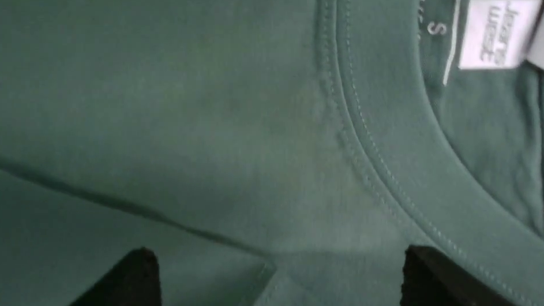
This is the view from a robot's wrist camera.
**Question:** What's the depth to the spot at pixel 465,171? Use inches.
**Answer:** About 6.3 inches.

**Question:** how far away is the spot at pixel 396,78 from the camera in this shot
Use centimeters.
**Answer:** Looks like 15.3 centimeters.

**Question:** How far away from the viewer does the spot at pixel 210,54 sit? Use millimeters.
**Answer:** 152 millimeters from the camera.

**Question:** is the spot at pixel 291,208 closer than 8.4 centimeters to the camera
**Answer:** no

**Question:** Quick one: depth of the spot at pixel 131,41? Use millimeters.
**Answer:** It's 151 millimeters away.

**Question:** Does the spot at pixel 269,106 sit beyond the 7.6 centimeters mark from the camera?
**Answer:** yes

